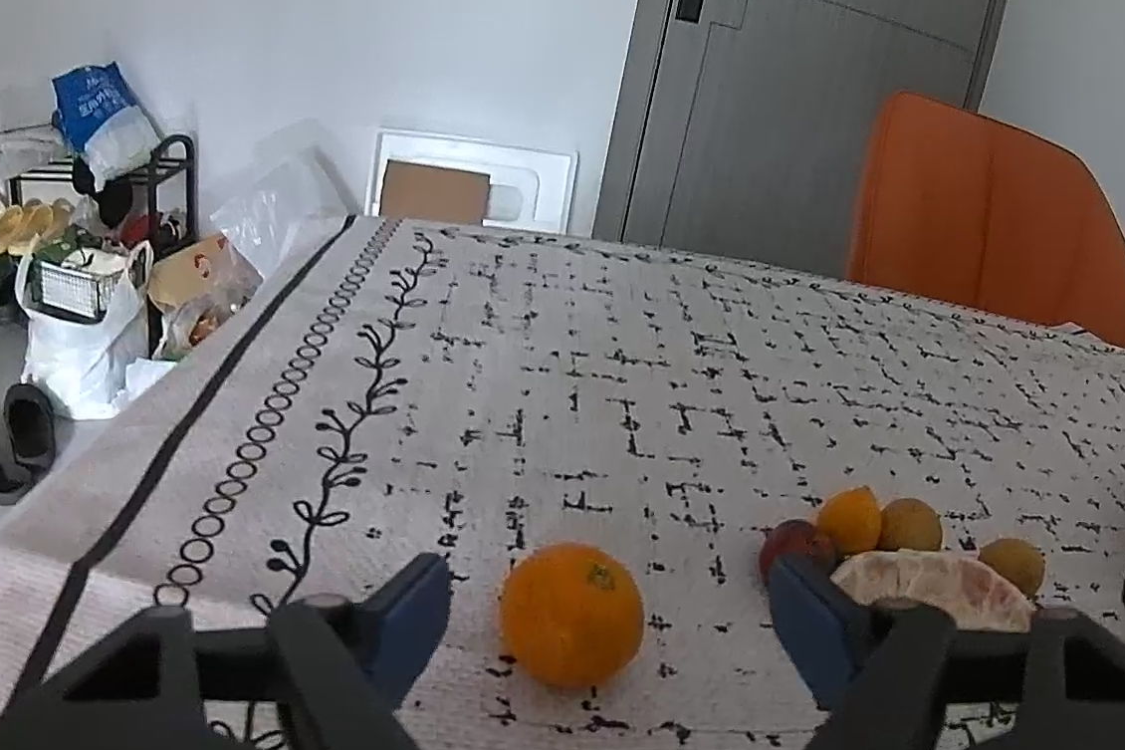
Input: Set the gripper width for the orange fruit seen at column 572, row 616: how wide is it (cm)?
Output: Something like 3.8cm.
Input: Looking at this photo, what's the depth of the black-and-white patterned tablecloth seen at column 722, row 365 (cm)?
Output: 37.3cm, roughly.
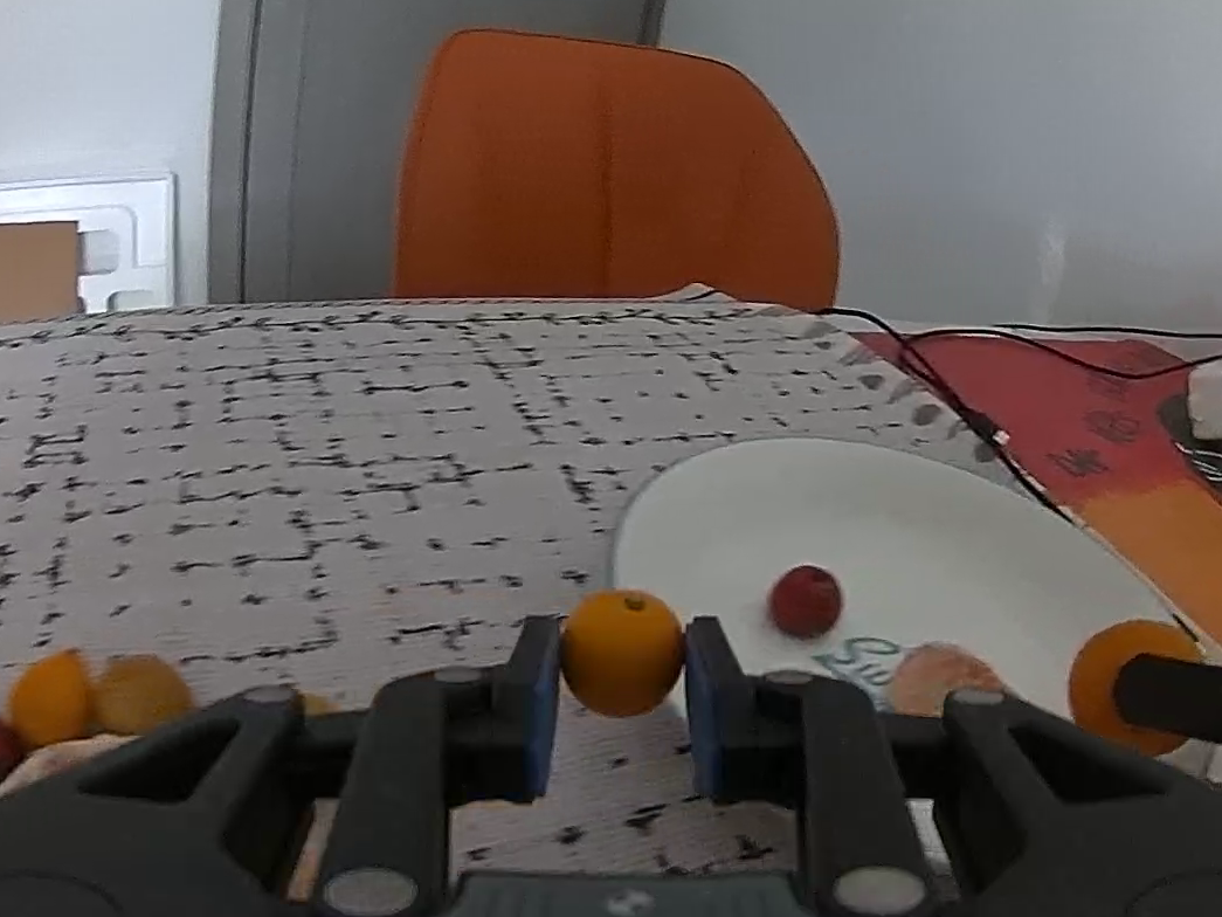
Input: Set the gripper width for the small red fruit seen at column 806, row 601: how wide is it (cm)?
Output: Something like 2.5cm.
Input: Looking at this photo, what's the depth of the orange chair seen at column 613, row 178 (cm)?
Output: 82.6cm, roughly.
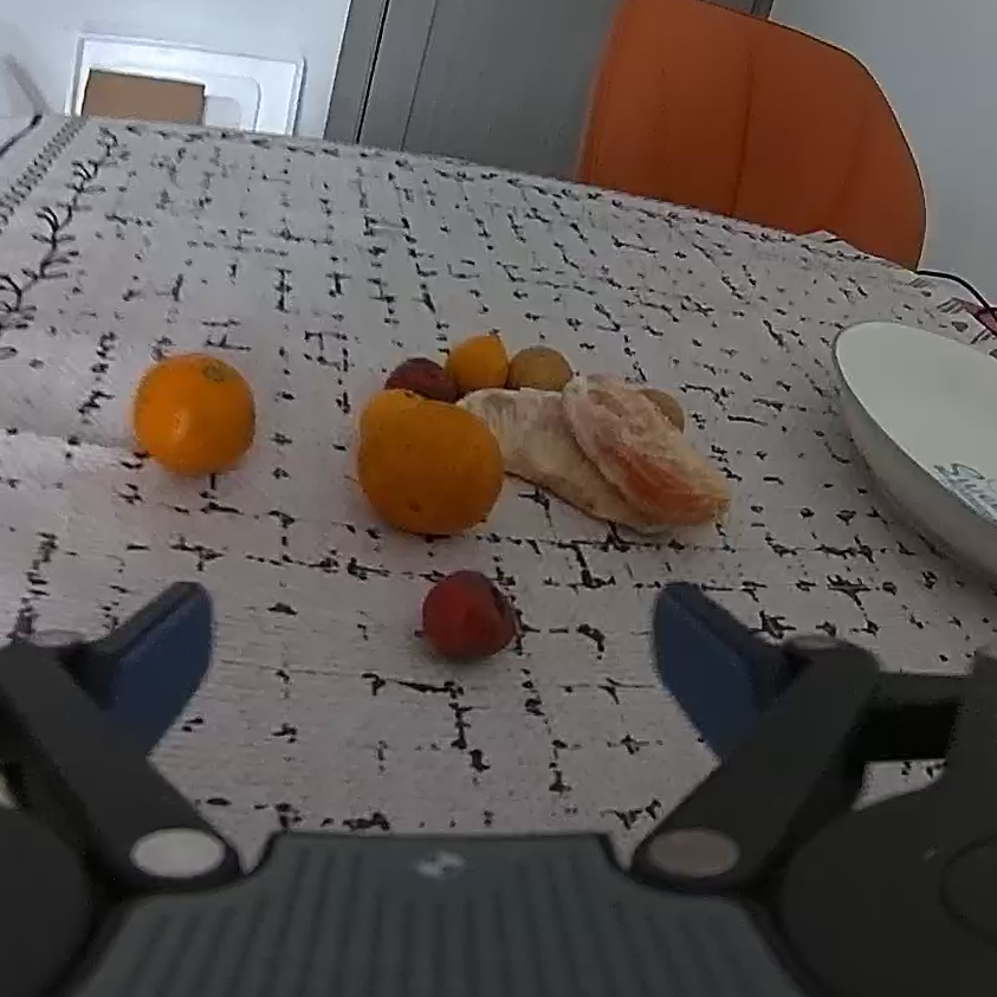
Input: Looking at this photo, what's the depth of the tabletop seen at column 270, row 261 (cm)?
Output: 39.8cm, roughly.
